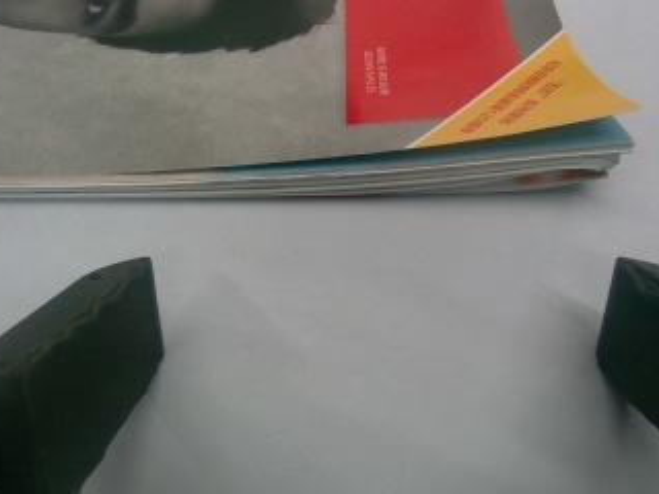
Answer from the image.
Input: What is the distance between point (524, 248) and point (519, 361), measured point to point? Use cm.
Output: 2.7
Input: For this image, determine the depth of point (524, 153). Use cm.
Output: 10.9
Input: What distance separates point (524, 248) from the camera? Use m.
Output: 0.105
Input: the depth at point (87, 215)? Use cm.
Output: 11.9
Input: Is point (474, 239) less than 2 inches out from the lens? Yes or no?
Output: No.
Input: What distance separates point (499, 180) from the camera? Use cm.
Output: 11.4
